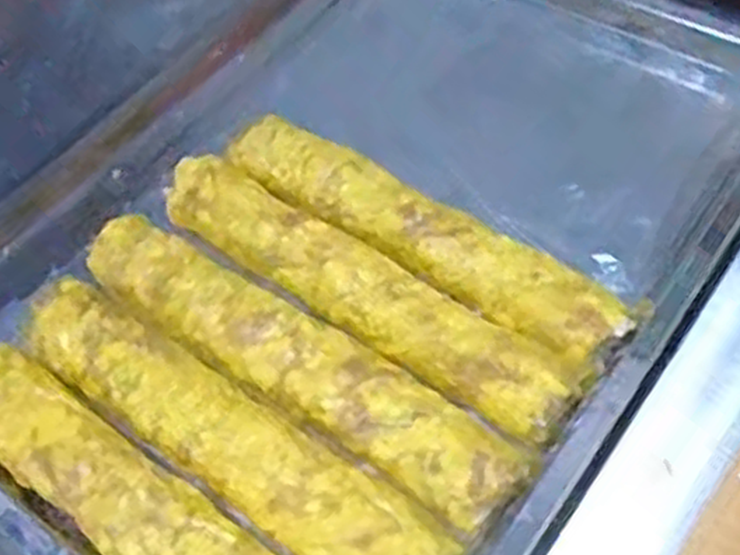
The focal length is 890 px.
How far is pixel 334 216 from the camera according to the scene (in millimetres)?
440

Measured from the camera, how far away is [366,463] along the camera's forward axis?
1.237ft

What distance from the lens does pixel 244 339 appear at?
404 mm

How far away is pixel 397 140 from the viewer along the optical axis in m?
0.495

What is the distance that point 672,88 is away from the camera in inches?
18.85

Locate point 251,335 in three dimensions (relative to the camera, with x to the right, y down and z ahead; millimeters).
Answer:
(-52, 26, 402)

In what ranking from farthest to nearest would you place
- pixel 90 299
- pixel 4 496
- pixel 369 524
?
1. pixel 90 299
2. pixel 4 496
3. pixel 369 524

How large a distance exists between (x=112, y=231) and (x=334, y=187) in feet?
0.358

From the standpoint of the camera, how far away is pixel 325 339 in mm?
394

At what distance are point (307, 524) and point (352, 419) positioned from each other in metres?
0.045

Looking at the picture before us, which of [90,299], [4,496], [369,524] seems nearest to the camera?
[369,524]

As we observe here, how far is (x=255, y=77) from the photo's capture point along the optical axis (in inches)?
20.99

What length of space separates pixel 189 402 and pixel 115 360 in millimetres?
41

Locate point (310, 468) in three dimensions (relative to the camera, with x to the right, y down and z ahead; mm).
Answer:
(-23, 75, 355)

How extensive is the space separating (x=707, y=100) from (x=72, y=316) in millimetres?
340

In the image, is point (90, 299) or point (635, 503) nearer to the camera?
point (635, 503)

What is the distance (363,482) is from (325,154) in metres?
0.177

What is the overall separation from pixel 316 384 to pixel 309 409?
0.039 feet

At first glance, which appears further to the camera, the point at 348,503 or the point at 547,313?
the point at 547,313

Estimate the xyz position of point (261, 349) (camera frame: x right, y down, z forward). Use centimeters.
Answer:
(-4.7, 3.2, 39.8)

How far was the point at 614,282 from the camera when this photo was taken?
0.417 m

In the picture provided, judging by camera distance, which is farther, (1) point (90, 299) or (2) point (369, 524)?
(1) point (90, 299)

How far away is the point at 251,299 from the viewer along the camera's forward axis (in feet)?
1.344
